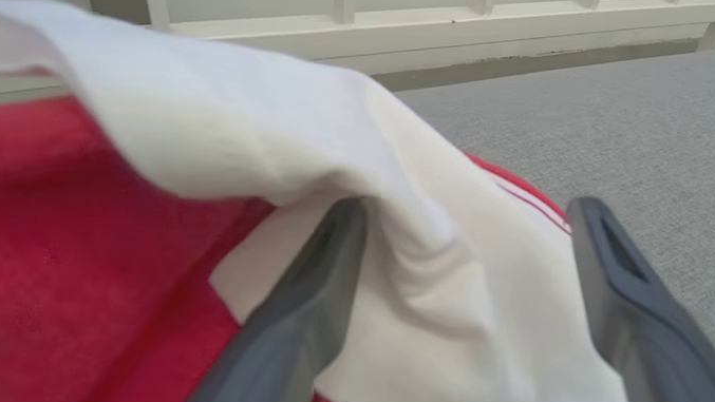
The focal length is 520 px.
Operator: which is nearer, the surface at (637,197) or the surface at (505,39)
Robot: The closer one is the surface at (637,197).
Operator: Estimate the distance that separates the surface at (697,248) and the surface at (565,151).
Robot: 3.1 inches or so.
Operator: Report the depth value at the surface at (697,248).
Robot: 8.1 inches from the camera.
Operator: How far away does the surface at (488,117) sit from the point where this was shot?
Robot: Maybe 10.7 inches.
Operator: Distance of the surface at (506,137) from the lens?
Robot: 10.3 inches or so.
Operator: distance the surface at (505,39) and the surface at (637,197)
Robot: The distance is about 20.2 inches.
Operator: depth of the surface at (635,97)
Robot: The depth is 11.7 inches.
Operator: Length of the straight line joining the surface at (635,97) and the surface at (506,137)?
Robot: 4.2 inches or so.
